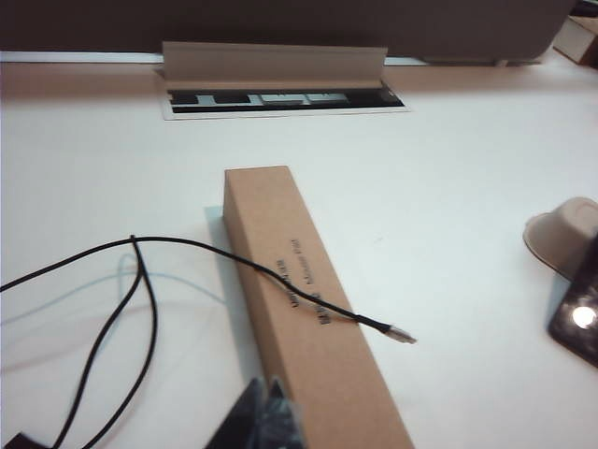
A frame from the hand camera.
> What depth would a depth sensor at the camera report for the surface at x=266, y=248, in inches? Number only.
14.1
> From this vantage point, how far off is the surface at x=174, y=173, in inches? Number only.
19.9
> What is the distance between the camera and the surface at x=478, y=90, in inches? Number only.
32.4
> depth of the surface at x=519, y=253
Use inches. Number only.
20.2
> what's the real distance the surface at x=478, y=90 to the surface at x=174, y=173
Use inches. Number only.
24.3
> Which object lies further away from the lens, the surface at x=24, y=418 or the surface at x=114, y=226?
surface at x=114, y=226
